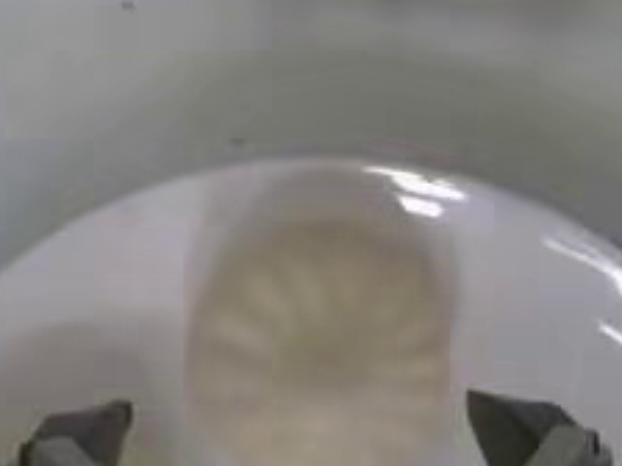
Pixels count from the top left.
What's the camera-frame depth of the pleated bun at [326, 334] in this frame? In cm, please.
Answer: It's roughly 29.0 centimetres from the lens.
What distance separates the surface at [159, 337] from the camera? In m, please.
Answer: Approximately 0.288 metres.
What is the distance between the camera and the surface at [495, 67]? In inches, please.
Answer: 12.7 inches from the camera.
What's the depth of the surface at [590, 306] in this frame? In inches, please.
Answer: The depth is 11.8 inches.
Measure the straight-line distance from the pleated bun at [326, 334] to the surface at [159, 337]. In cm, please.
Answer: 5.2 centimetres or so.
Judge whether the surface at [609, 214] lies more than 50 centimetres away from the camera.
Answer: no
